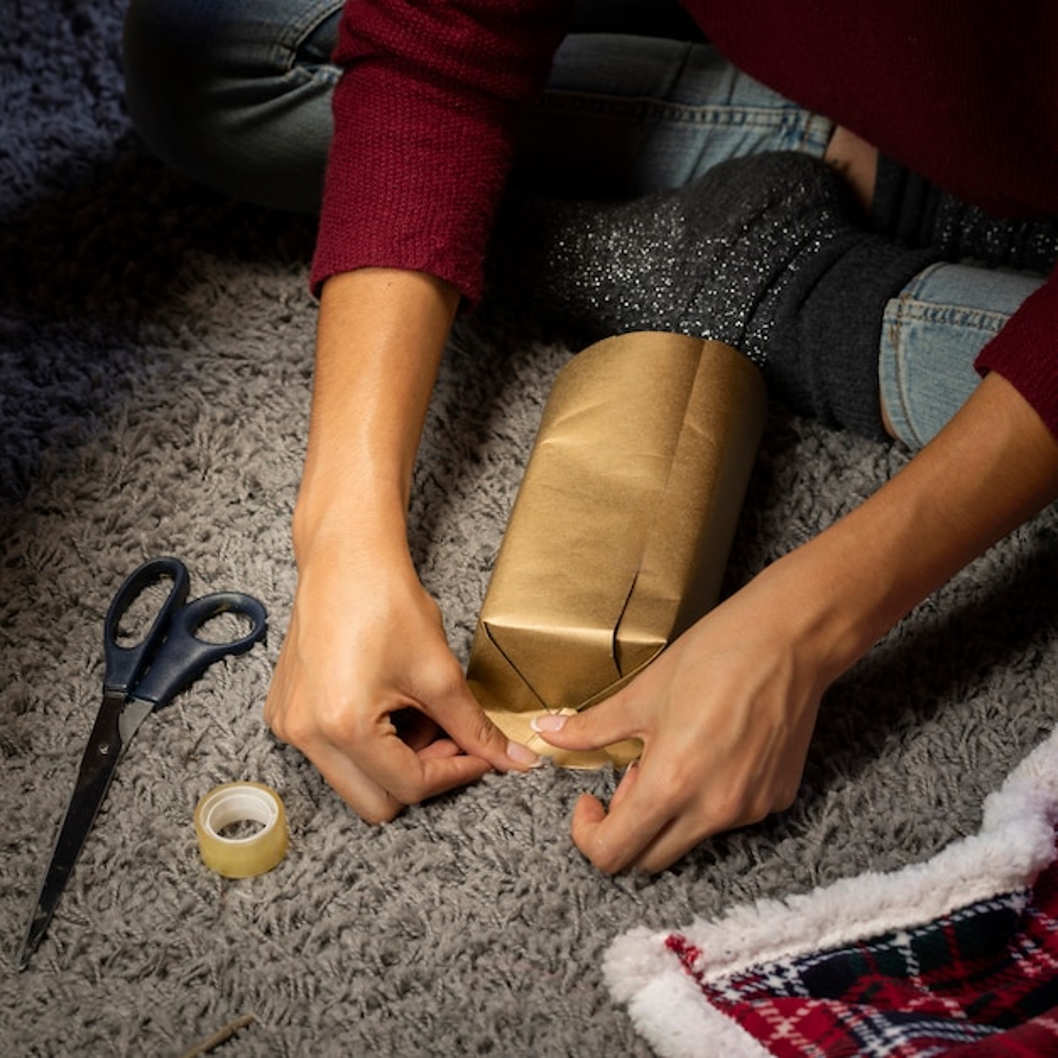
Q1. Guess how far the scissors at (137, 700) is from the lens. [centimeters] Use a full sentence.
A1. The depth of the scissors at (137, 700) is 99.7 cm.

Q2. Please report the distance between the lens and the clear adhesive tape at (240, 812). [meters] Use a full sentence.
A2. In camera coordinates, the clear adhesive tape at (240, 812) has a depth of 0.960 m.

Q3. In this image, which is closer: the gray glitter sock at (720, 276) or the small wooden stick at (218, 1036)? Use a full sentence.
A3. Depth-wise, of the gray glitter sock at (720, 276) and the small wooden stick at (218, 1036), the nearer is the small wooden stick.

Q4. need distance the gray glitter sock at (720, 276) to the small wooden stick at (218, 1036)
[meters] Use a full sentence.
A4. The direct distance between the gray glitter sock at (720, 276) and the small wooden stick at (218, 1036) works out to 0.471 m.

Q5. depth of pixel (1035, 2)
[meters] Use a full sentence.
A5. From where the picture was taken, pixel (1035, 2) is about 0.936 m away.

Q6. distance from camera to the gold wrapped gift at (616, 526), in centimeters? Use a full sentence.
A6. The estimated depth of the gold wrapped gift at (616, 526) from the camera is 97.1 cm.

